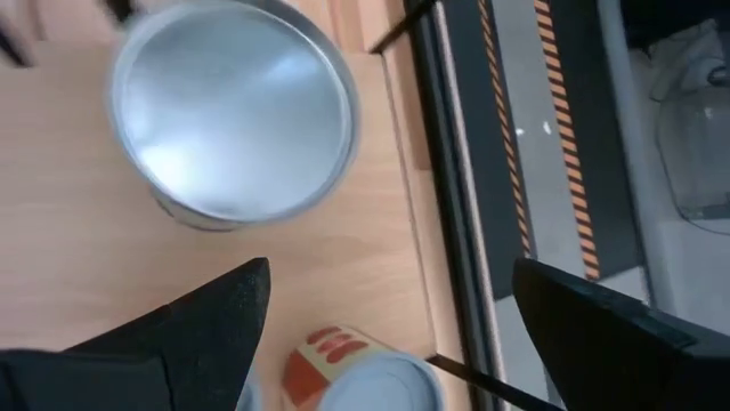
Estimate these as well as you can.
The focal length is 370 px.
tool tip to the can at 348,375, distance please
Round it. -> Estimated at 8 cm.
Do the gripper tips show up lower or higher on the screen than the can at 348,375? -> The gripper tips are higher in the image.
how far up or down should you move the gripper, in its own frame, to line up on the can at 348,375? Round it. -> You'd move 7 cm down.
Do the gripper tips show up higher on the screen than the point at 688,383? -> Yes.
